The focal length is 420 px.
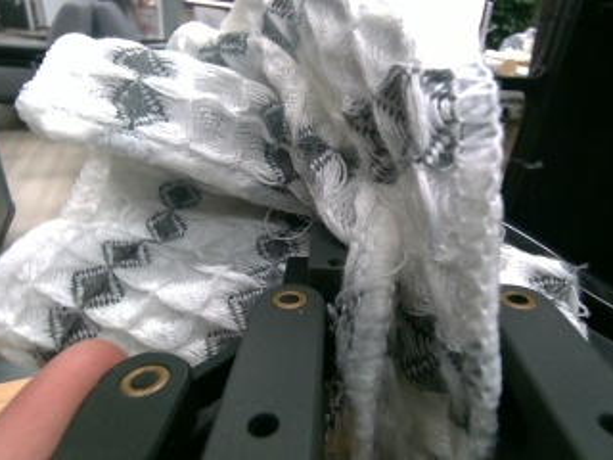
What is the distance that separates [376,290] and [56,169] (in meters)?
2.560

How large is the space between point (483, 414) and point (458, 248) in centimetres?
2.5

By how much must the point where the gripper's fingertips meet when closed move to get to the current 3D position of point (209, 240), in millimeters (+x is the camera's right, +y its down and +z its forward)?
(-43, 1, 1)

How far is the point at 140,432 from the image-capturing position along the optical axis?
53mm

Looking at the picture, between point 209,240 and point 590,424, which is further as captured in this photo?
point 209,240

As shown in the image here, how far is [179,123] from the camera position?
0.104m

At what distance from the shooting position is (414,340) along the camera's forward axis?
7.3cm

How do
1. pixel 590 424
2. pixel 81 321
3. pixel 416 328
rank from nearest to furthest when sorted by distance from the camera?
pixel 590 424 → pixel 416 328 → pixel 81 321

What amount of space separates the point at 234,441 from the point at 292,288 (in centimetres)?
3.4

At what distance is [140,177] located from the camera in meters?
0.115

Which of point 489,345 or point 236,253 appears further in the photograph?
point 236,253

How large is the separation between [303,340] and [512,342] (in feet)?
0.107

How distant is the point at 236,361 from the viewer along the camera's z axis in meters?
0.062

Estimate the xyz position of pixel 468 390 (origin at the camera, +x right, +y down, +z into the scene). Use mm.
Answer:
(25, 25, 62)

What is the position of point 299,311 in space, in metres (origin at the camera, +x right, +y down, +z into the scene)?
(-0.001, 0.014, 0.073)

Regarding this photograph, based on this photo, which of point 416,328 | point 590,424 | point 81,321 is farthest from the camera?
point 81,321

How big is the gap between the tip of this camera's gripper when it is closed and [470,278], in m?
0.050

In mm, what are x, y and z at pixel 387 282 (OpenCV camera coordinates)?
(15, 10, 75)

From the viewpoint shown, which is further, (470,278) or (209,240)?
(209,240)

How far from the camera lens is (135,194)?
115 millimetres

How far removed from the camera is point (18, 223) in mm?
1752

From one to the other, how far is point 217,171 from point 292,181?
1.8 centimetres

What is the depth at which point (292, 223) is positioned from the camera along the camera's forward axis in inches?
4.59

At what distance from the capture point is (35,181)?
6.951ft

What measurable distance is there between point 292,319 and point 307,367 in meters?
0.012
